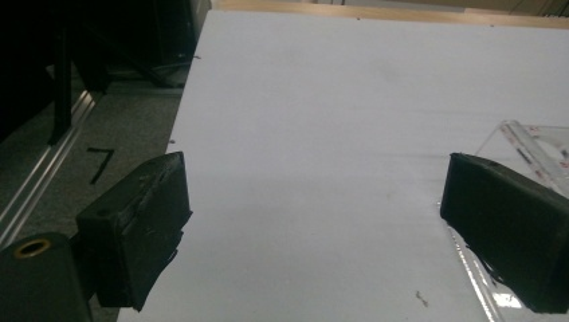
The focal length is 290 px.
(1) is the camera less than 70 centimeters away from pixel (x=513, y=81)
True or false?
Solution: True
(2) Find the depth of pixel (x=381, y=289). (Unit: centimeters) Digits only.
Solution: 15.7
(3) Which sits further from the lens, pixel (x=434, y=90) or pixel (x=554, y=205)?
Solution: pixel (x=434, y=90)
